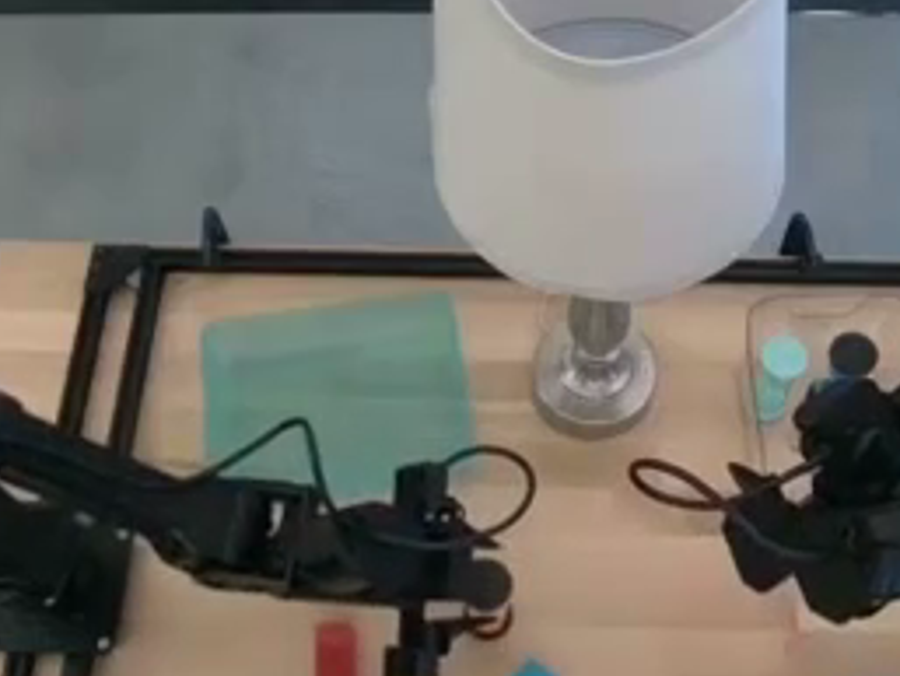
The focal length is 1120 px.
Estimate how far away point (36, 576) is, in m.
0.895
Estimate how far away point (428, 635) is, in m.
0.890
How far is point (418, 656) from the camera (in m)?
0.879
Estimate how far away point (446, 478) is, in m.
0.911
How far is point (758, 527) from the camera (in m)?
0.713
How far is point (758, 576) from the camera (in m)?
0.727
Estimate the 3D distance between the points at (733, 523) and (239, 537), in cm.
34.6
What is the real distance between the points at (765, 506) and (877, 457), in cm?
7.6
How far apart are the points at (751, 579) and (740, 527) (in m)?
0.043
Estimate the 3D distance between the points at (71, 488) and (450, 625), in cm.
31.5
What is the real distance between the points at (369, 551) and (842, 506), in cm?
31.9
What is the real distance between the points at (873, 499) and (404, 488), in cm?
39.5
